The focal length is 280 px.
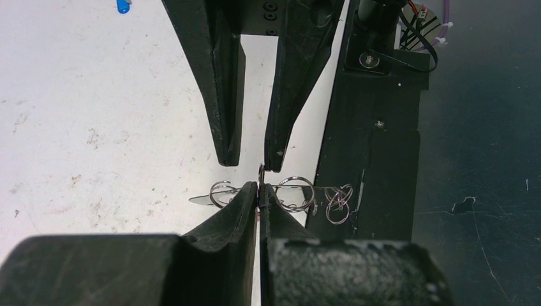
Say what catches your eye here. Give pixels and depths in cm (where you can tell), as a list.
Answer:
- black mounting plate (376, 146): 38.6 cm
- keyring (296, 192)

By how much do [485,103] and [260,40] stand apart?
353 millimetres

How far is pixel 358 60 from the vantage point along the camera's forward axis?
426 millimetres

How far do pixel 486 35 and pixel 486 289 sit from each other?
372mm

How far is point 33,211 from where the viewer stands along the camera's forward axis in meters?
0.405

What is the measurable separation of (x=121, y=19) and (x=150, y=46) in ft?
0.302

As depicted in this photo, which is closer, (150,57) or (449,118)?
(449,118)

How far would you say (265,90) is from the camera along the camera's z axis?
43.1 cm

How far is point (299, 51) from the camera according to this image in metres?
0.108

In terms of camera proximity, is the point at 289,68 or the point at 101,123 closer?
the point at 289,68

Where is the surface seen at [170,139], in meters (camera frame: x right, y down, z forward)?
(-0.151, -0.025, 0.420)

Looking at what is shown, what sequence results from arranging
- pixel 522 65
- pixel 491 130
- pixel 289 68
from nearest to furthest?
pixel 289 68 → pixel 491 130 → pixel 522 65

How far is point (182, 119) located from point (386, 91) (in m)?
0.313

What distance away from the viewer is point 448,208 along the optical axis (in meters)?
0.355

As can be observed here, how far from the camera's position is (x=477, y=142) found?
378 mm

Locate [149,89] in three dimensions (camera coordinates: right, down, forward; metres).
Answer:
(-0.196, -0.110, 0.452)

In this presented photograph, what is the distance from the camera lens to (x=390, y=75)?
0.417 m

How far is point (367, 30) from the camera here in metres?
0.438
